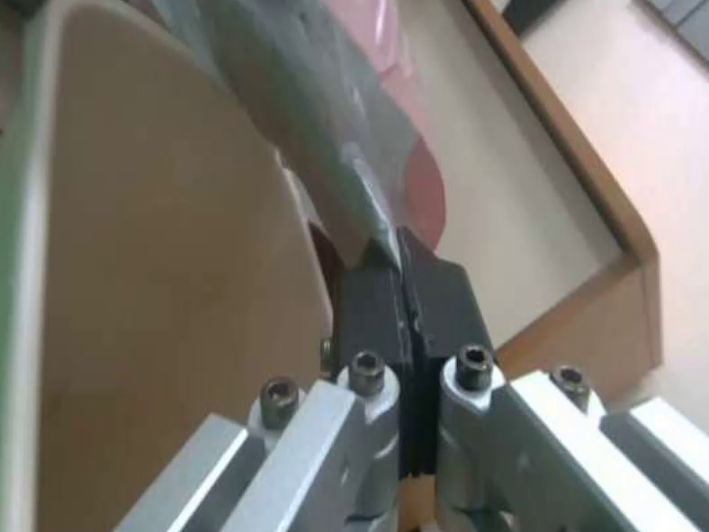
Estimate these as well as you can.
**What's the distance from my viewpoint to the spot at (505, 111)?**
41.4 cm

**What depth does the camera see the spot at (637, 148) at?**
63.9 cm

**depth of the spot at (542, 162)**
38.1 cm

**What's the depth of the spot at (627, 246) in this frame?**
32.5 cm

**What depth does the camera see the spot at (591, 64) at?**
71.2 cm

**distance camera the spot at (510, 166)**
39.7 cm

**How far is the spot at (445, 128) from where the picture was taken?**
44.9 cm

